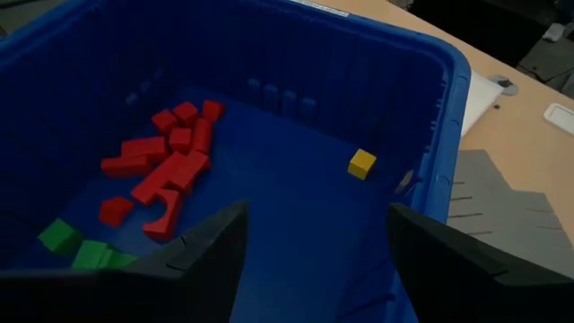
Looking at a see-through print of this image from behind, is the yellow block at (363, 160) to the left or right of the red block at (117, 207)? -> left
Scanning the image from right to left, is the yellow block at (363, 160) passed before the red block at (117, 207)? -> yes
